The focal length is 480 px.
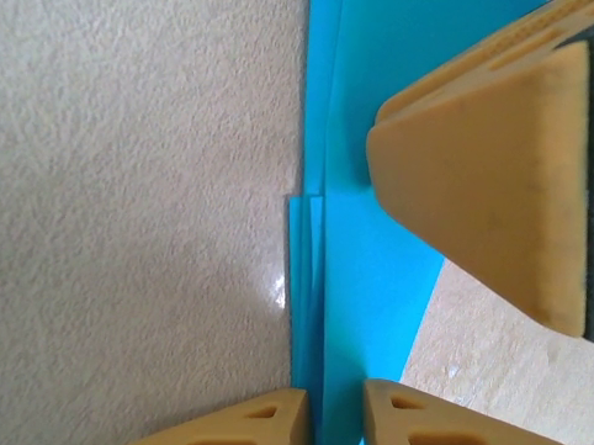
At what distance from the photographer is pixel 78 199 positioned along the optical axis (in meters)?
0.067

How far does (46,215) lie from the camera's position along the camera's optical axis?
0.214 feet

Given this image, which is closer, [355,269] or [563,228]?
[563,228]

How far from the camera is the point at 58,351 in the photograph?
6.9cm

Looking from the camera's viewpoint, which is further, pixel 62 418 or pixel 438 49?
pixel 438 49

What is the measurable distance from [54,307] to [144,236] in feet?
0.050

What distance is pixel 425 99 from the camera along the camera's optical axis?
0.244 ft

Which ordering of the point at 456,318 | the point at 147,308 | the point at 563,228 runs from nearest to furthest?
the point at 563,228 → the point at 147,308 → the point at 456,318

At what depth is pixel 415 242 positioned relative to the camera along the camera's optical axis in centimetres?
9.8

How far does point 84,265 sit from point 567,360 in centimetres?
14.8

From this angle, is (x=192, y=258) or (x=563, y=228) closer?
(x=563, y=228)

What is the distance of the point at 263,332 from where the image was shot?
3.39 inches

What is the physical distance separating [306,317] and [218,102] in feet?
0.132

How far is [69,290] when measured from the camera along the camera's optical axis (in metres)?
0.068

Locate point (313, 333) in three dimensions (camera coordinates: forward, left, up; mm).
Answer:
(89, -3, -21)

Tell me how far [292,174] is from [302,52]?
0.021 metres

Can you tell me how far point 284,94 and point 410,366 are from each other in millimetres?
67

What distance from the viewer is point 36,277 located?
0.066 metres

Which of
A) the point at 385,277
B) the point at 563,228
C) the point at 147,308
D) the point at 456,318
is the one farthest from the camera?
the point at 456,318

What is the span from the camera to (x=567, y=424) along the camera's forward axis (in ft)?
0.514

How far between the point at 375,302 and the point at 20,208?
6.3 centimetres

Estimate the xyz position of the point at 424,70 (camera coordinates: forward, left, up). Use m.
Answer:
(0.093, -0.025, 0.030)

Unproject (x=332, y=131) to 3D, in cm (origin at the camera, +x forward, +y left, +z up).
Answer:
(8.4, -0.6, 1.6)
